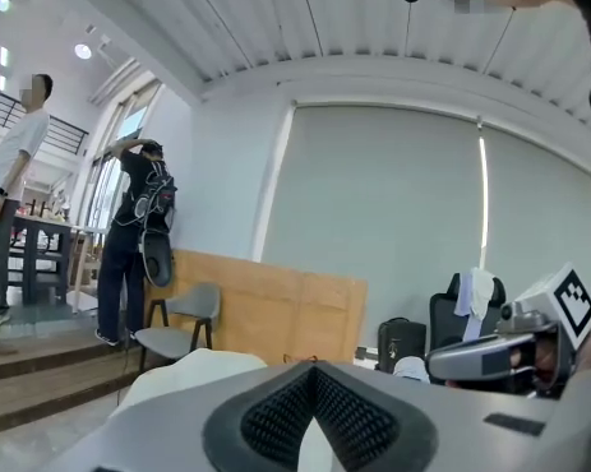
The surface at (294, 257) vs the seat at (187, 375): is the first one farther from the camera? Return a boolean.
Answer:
true
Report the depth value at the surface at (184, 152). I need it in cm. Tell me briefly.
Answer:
In camera coordinates, the surface at (184, 152) has a depth of 190.4 centimetres.
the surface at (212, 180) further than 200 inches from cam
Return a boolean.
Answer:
false
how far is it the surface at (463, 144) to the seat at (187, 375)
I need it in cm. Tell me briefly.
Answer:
From the surface at (463, 144) to the seat at (187, 375) it is 245.5 centimetres.
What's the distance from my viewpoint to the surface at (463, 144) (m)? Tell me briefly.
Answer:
The surface at (463, 144) sits 1.259 metres from the camera.
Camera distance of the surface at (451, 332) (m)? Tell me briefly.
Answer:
Along the camera's viewing axis, the surface at (451, 332) is 0.816 metres out.
